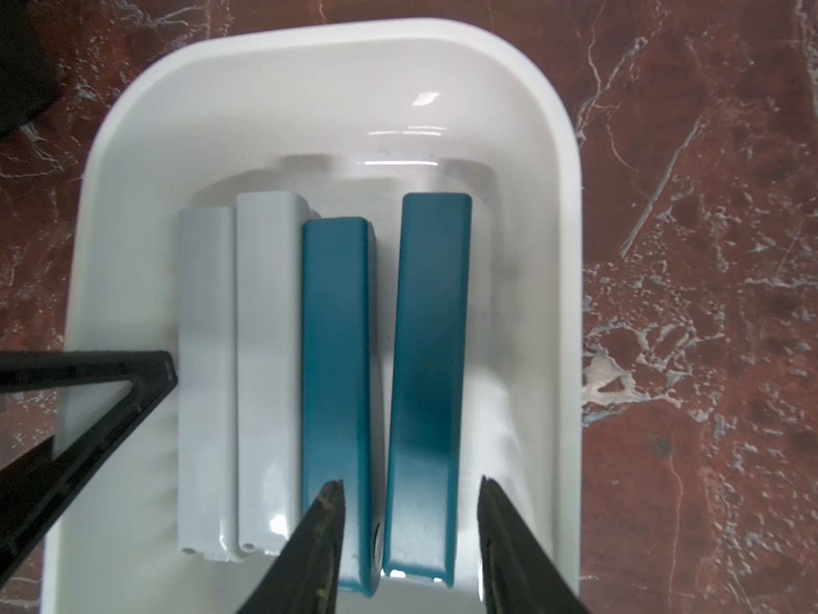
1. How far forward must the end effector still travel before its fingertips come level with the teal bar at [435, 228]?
0.067 m
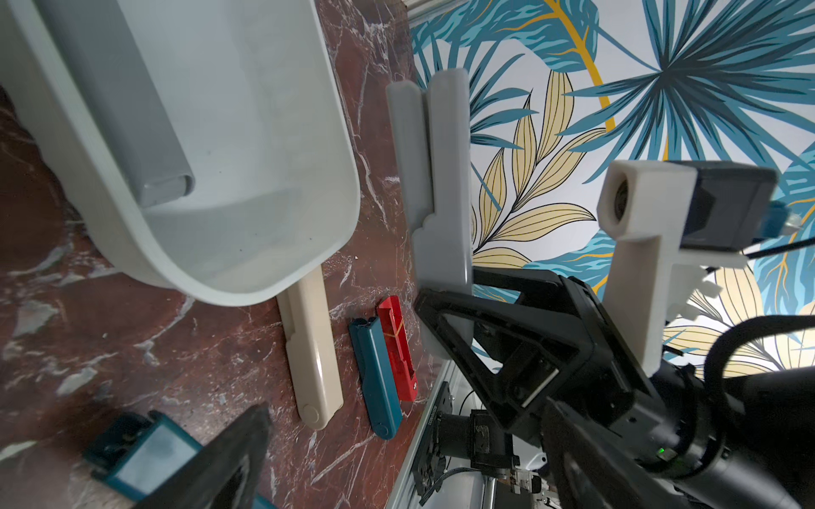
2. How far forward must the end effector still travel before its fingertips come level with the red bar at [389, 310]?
0.237 m
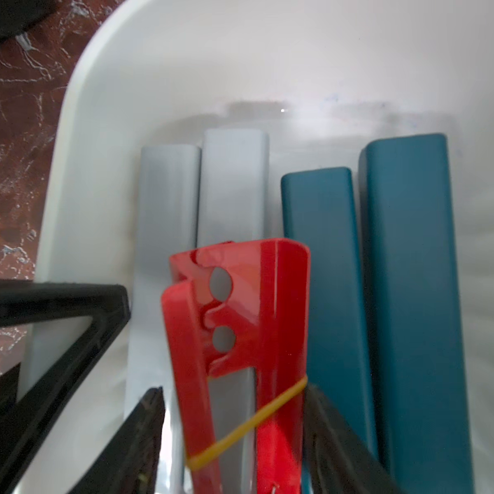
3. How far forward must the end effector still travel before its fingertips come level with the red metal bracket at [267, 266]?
0.018 m
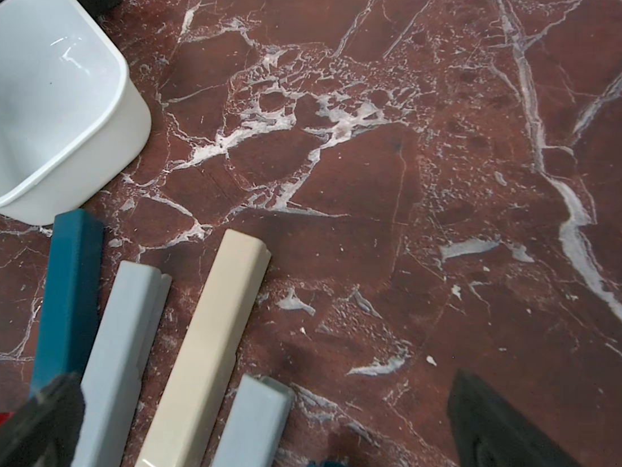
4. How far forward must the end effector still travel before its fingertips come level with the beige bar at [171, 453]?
0.060 m
